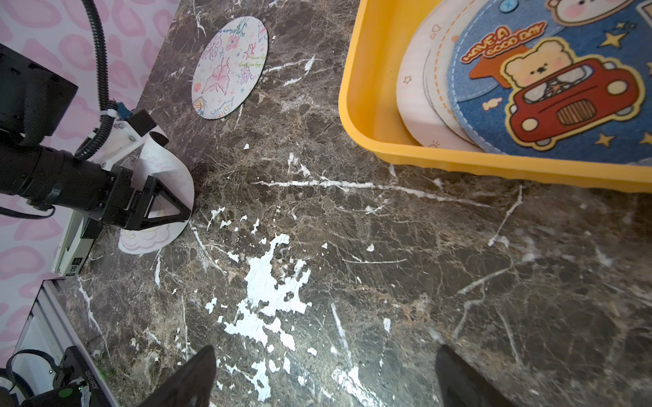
Image up/down needed from the tool axis for the yellow box at (388, 20):
Up.
camera-to-coaster at (232, 61) distance:
393 mm.
sideways offset of the yellow box at (388, 20) from fingertips:
Right 65 mm.
